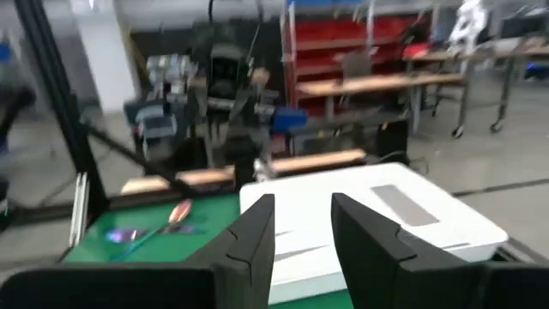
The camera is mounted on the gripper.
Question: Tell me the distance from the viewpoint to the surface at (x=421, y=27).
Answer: It's roughly 382.1 cm from the lens.

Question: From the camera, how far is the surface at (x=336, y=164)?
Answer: About 81.4 cm.

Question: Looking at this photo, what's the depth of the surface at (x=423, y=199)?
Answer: I'd say 56.7 cm.

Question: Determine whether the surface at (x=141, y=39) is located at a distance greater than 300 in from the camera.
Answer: no

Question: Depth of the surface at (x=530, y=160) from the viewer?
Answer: Its depth is about 260.9 cm.

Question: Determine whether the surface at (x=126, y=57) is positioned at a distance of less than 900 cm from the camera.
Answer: yes

